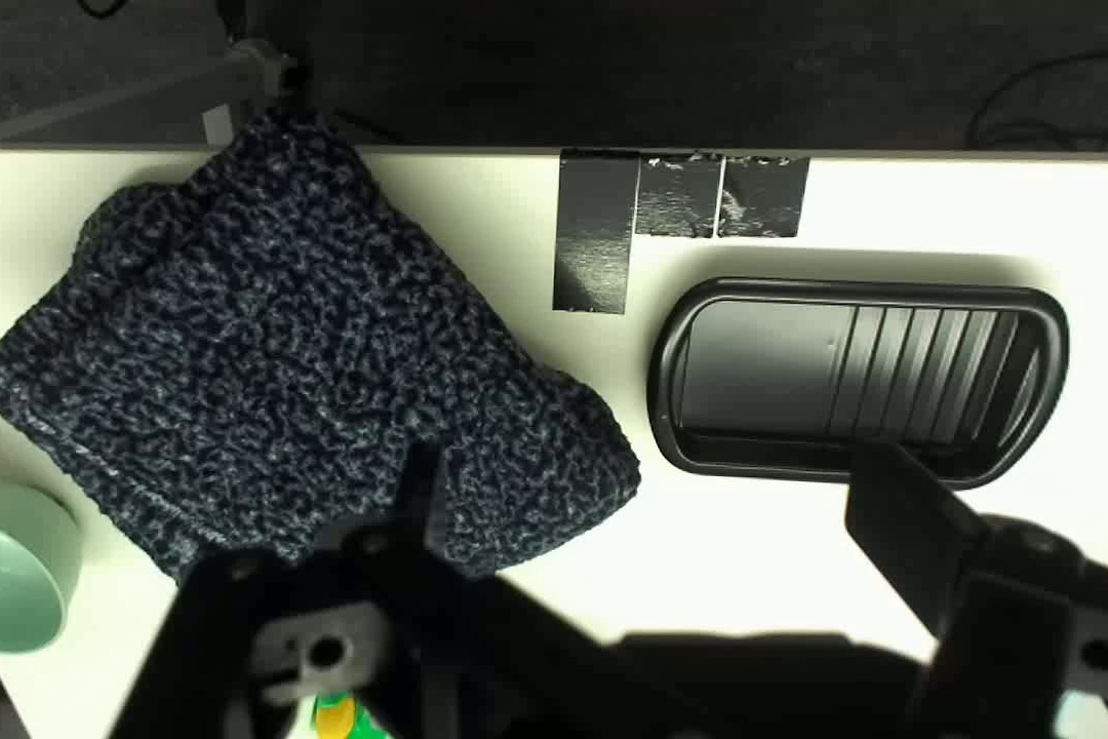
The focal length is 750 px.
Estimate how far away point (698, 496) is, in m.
0.591
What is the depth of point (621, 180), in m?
0.475
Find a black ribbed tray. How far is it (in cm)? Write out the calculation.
Location: (761, 363)
Edge pixels: (649, 374), (1061, 391)
Apparent size = sqrt((1061 - 649)^2 + (391 - 374)^2) = 412 px
Physical size ≈ 26.0 cm
Distance from the camera = focal length * physical size / apparent size = 750 * 26.0 / 412 = 47.3 cm
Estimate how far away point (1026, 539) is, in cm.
11.5
